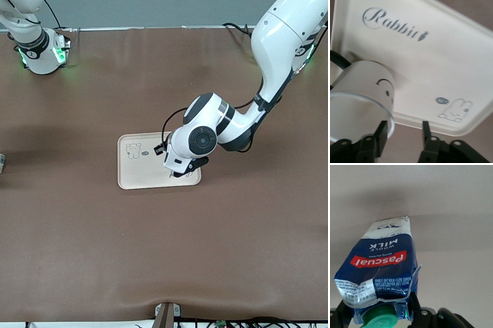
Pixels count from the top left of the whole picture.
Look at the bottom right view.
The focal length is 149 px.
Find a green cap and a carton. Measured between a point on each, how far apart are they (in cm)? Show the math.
Green cap: at (380, 322), depth ≈ 12.3 cm
Carton: at (382, 267), depth ≈ 13.1 cm
Gap across the image ≈ 4.5 cm
Depth gap = 13.1 − 12.3 = 0.8 cm
Distance = √(gap across the image² + depth gap²) = √(4.5² + 0.8²) = 4.6 cm
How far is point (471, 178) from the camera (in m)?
0.255
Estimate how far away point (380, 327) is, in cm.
12.7
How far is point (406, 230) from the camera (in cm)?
20.6
